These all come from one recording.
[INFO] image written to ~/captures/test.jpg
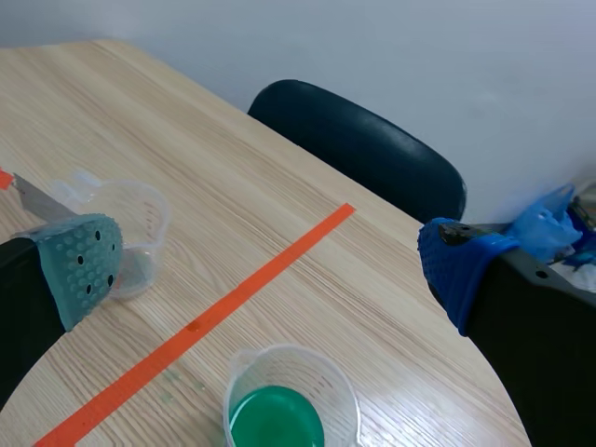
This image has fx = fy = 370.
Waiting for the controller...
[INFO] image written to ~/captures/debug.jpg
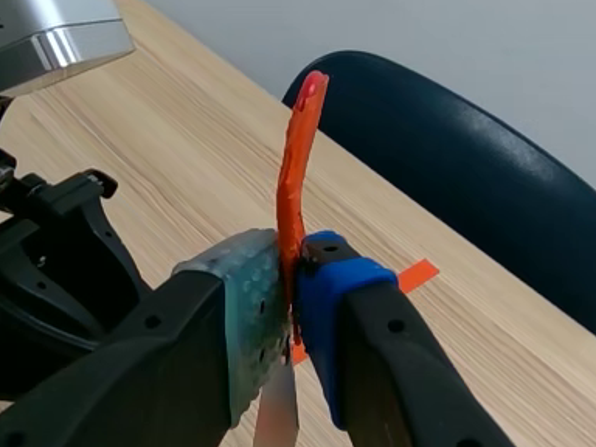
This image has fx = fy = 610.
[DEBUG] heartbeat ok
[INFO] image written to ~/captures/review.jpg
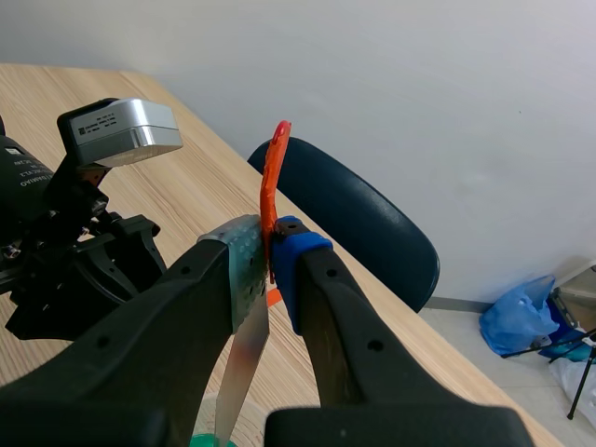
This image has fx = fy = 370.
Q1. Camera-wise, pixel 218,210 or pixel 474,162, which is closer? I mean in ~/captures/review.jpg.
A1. pixel 218,210

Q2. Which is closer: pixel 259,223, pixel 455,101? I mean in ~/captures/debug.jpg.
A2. pixel 259,223

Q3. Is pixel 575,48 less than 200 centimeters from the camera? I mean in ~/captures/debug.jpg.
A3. yes

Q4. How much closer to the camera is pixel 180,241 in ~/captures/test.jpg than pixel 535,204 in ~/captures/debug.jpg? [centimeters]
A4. 15.6 centimeters

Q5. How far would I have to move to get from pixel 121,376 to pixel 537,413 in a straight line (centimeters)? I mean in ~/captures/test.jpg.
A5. about 32.4 centimeters

